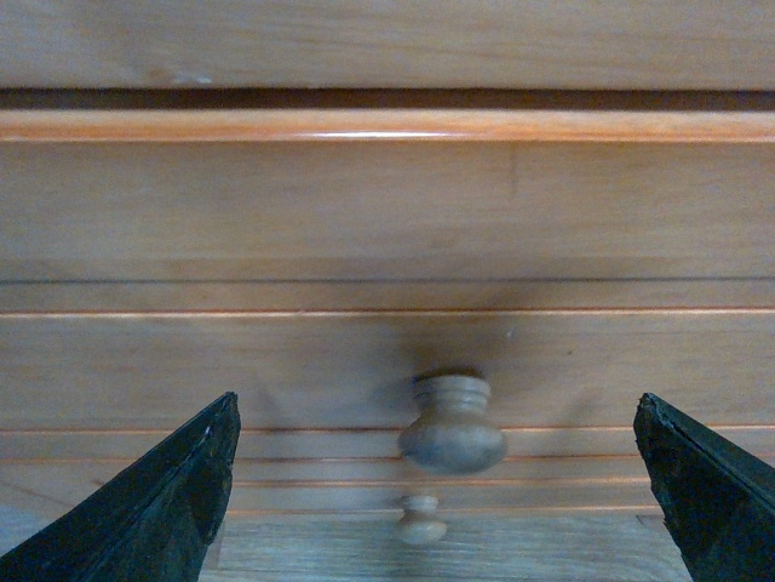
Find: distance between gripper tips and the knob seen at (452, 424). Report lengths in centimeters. 0.7
